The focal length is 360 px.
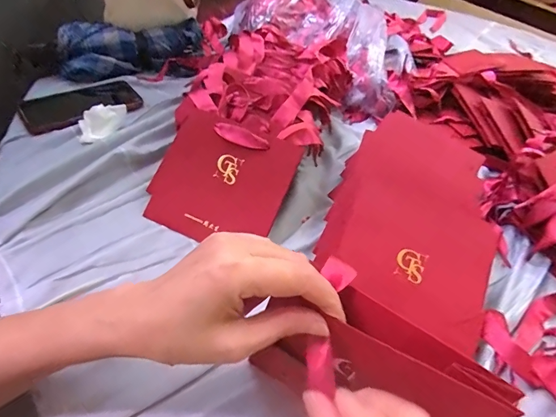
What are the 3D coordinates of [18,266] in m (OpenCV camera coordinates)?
(-0.250, 0.056, 0.323)

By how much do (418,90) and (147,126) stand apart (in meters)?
0.44

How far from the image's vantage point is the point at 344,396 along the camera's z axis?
0.658 feet

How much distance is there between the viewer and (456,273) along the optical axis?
36.8 centimetres

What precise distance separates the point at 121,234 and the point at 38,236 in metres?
0.08

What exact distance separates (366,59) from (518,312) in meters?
0.43

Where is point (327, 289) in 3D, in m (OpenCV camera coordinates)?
(0.026, 0.044, 0.196)

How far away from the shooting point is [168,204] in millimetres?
396

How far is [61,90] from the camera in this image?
51.4 cm

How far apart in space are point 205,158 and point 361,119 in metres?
0.32

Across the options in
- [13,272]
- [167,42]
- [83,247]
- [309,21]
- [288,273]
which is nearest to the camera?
[288,273]

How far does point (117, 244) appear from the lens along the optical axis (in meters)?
0.36

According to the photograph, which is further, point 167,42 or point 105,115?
point 167,42

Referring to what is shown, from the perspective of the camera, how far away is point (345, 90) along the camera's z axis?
0.62m

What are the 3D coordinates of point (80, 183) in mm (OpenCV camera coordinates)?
(-229, -29, 396)

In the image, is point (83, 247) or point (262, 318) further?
point (83, 247)

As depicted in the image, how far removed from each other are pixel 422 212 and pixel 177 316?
0.30 meters

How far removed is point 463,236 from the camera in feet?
1.29

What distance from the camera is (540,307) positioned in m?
0.41

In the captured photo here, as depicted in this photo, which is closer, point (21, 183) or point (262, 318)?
point (262, 318)

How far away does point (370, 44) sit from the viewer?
0.62m

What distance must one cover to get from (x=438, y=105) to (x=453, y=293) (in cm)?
38.2

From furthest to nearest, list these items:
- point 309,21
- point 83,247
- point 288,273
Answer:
point 309,21
point 83,247
point 288,273
